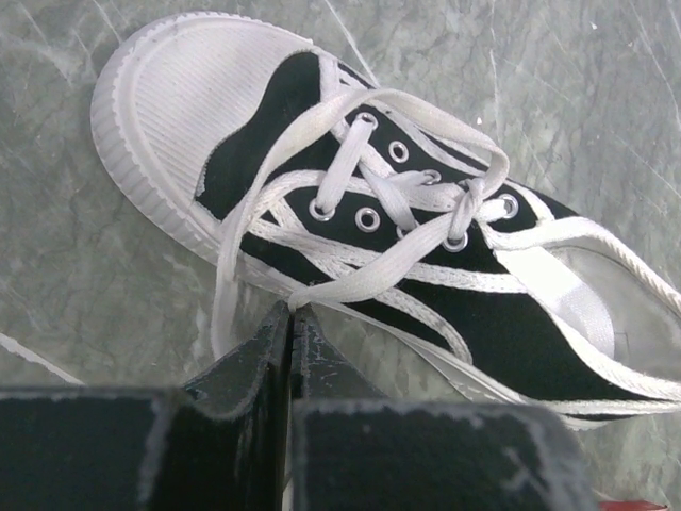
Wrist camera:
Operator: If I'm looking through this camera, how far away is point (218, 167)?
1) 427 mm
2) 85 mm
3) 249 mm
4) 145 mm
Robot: 4
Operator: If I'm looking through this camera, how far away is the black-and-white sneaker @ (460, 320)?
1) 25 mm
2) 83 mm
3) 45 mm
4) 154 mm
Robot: 4
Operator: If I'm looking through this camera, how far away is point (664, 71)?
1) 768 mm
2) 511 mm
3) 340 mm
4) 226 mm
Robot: 3
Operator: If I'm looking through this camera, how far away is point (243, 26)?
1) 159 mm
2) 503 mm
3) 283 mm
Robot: 1
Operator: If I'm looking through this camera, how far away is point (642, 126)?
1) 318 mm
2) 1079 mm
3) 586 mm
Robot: 1
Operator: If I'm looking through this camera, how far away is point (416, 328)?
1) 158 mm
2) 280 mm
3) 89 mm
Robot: 1
